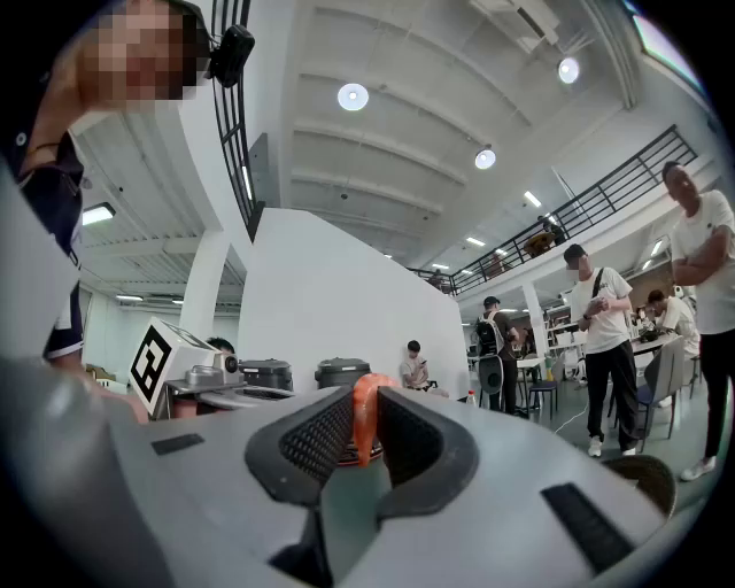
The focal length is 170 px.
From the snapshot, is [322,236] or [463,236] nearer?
[322,236]

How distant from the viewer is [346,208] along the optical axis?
519.2 cm

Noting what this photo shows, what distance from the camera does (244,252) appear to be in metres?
1.90

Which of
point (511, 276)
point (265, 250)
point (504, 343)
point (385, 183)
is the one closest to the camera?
point (504, 343)

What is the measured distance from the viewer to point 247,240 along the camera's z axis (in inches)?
77.67

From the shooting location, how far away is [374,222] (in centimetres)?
570.2

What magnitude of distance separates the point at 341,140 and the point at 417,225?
12.757 feet

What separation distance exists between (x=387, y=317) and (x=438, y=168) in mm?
4539

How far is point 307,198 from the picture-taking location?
467.4cm

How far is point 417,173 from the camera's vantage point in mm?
4361

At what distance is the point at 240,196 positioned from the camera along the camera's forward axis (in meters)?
1.85

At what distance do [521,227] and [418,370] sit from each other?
7.24 meters

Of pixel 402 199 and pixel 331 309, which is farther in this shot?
pixel 402 199

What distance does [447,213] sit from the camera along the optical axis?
5547mm

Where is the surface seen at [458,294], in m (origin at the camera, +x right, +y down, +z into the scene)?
(2.825, -0.082, 5.046)

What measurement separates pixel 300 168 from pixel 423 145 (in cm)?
333.6

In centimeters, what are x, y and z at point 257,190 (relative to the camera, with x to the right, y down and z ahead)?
(-321.6, -313.2, 409.0)
